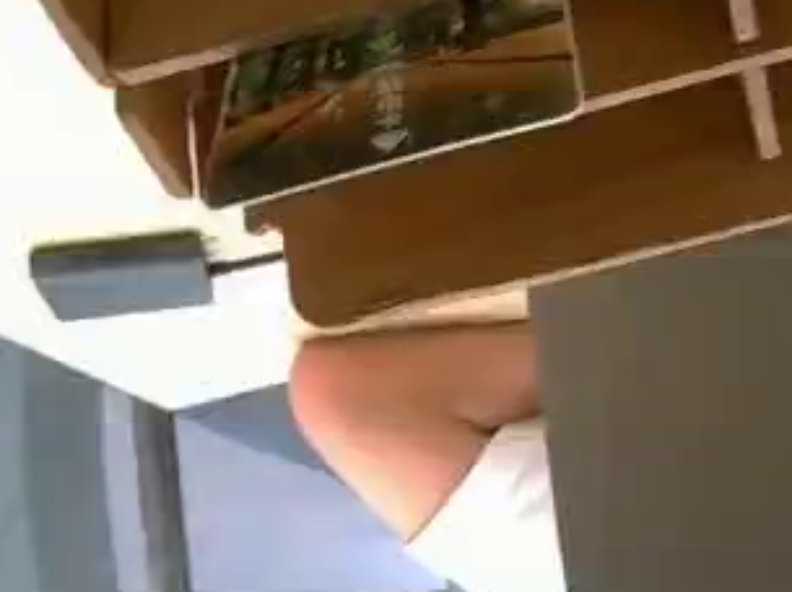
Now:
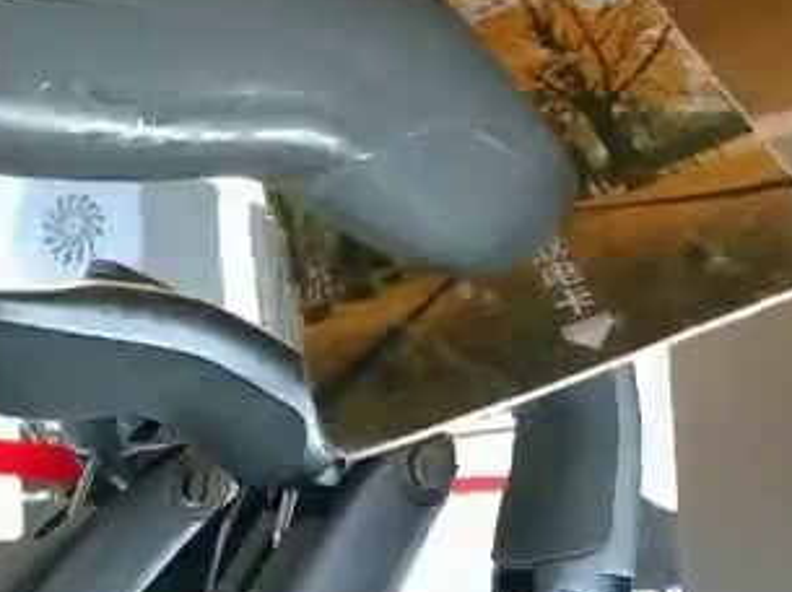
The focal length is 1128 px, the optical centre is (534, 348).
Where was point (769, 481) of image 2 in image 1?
out of view
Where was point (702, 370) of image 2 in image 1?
[580, 509]
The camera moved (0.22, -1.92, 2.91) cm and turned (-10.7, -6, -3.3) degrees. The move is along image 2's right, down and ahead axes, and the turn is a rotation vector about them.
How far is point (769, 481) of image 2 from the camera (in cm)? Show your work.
In image 1: out of view, so can't triangulate
Estimated depth ≈ 28.7 cm
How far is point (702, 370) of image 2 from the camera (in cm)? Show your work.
In image 1: (580, 509)
Lens distortion: small
Corrected for the turn = (580, 509) rotated by (10.7, 6, 3.3) degrees = (695, 303)
Disparity in y = 303 - 370 = -67 px
Pixels from centre = 303 - 348 = -45 px
Depth = (focal length · move down - pixels from centre · move ahead) / disparity = (1128 · (-1.92) - (-45) · 2.91) / (-67) = (-2165.76 - (-130.95)) / (-67) = -2034.81 / (-67) = 30.4 cm
